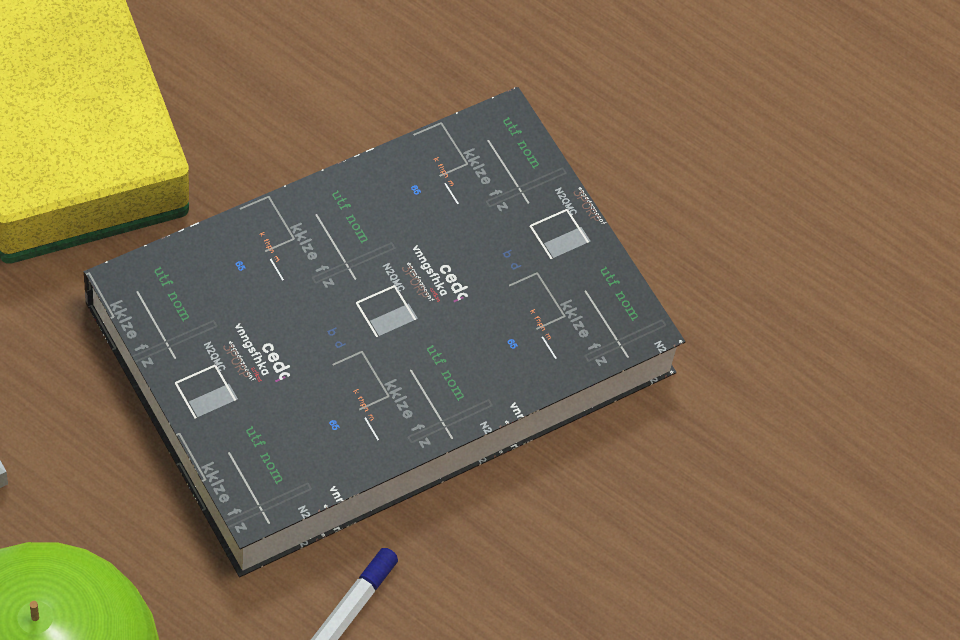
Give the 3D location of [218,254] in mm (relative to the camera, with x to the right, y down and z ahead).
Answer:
(-93, -23, 1059)

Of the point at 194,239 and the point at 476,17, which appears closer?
the point at 194,239

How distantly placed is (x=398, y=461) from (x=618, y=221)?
0.468 feet

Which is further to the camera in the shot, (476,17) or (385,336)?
(476,17)

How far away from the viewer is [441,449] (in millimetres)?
1028

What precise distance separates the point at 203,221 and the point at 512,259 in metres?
0.11

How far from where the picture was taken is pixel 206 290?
105.1 centimetres

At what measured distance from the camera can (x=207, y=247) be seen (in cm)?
106.0

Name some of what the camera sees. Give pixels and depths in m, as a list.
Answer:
- book (380, 327): 1.049 m

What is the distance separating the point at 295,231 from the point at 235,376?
0.06 m

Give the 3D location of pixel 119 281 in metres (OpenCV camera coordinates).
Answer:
(-0.127, -0.014, 1.050)

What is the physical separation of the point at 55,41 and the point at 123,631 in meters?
0.25

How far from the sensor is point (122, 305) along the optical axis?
1045 mm

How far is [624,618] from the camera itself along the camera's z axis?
1.03 meters

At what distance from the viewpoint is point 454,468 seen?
3.437 ft

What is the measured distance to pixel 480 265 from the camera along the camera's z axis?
1.06m

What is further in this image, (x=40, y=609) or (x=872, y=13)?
(x=872, y=13)

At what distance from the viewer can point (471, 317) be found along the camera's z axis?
1.05 m
